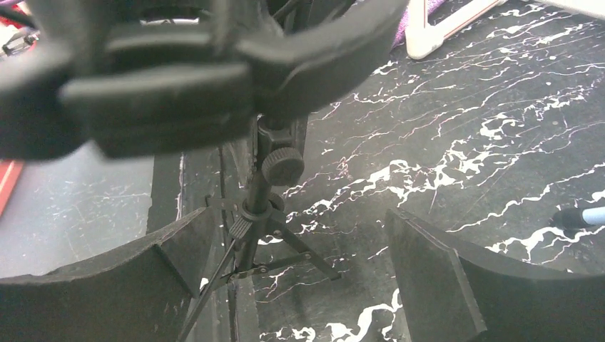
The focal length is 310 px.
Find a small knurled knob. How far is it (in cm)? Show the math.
Position in the image: (282, 169)
Edge pixels: (261, 168), (304, 165)
Size in pixels = sqrt((304 - 261)^2 + (168 - 165)^2) = 43 px
Physical size ≈ 2.2 cm
Depth = focal length * physical size / size in pixels = 310 * 2.2 / 43 = 15.9 cm
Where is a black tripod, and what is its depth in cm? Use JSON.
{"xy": [259, 210], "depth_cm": 21.0}
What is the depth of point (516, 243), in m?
0.285
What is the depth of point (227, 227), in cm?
41.3
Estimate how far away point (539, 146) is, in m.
0.331
